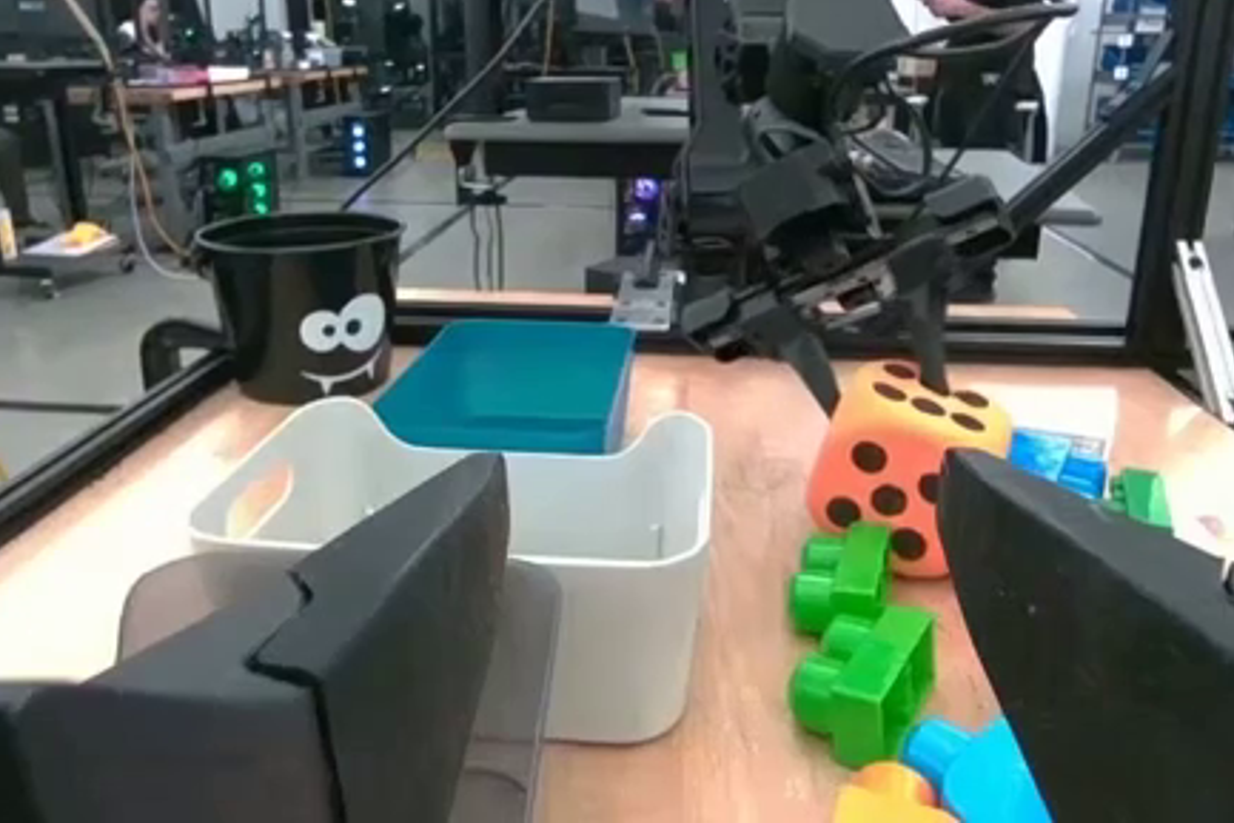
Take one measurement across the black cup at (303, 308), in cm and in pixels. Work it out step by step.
Physical size ≈ 10.2 cm
Edges: (220, 308), (391, 308)
Size in the image = 391 − 220 = 171 px
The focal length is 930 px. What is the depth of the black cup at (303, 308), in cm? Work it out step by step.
Depth = focal length × physical size / size in the image = 930 × 10.2 / 171 = 55.5 cm
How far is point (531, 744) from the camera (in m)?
0.31
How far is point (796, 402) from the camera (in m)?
0.67
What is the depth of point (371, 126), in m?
4.37
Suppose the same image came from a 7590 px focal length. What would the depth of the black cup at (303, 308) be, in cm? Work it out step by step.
Depth = focal length × physical size / size in the image = 7590 × 10.2 / 171 = 452.7 cm
